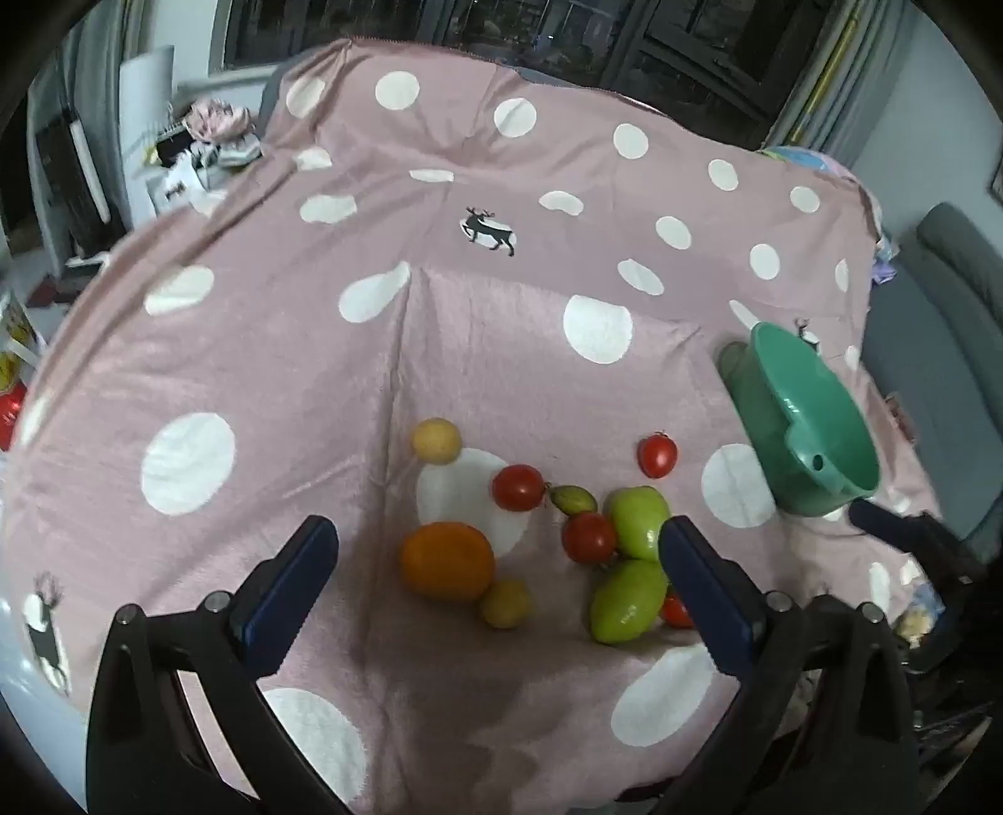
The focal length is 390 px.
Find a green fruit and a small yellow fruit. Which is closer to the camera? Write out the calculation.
Green fruit: pixel (628, 601), depth ≈ 17.0 cm
Small yellow fruit: pixel (437, 442), depth ≈ 21.3 cm
Depths: 17.0 < 21.3
Closer to the camera: green fruit
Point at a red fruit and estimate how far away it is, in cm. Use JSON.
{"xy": [587, 536], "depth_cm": 19.8}
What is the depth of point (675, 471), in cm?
26.5
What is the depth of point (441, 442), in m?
0.214
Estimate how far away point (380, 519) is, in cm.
17.4
